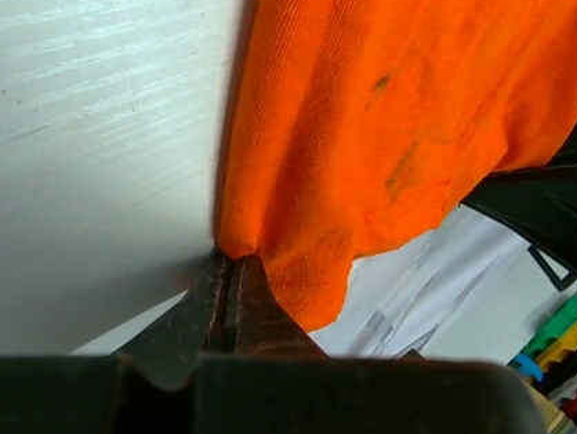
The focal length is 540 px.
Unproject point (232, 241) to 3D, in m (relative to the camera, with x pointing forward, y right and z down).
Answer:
(0.135, -0.014, 0.006)

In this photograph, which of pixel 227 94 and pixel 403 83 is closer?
pixel 227 94

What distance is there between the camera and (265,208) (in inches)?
5.20

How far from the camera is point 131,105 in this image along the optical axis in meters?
0.09

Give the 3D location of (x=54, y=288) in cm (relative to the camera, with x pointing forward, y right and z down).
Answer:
(10.8, -4.8, 1.4)

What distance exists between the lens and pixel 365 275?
0.28m

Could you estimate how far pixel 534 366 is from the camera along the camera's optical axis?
9.510ft

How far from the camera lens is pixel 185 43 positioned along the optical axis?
0.09m

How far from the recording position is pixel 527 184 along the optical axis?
0.24m

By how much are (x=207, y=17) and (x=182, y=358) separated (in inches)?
2.11

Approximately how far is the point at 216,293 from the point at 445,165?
12.2 cm

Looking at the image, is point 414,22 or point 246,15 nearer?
point 246,15

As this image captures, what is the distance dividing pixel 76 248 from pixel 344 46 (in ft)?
0.21

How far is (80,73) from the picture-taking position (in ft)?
0.25

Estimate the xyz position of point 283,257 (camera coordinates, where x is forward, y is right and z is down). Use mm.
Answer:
(144, -1, 11)

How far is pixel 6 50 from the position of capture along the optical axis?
0.218ft

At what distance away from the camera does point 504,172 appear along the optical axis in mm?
248

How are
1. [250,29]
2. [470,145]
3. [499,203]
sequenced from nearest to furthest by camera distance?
[250,29] → [470,145] → [499,203]

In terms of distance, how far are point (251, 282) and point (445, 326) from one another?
0.86 m

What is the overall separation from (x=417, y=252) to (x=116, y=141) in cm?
26.3

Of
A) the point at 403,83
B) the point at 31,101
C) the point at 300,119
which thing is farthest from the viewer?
the point at 403,83
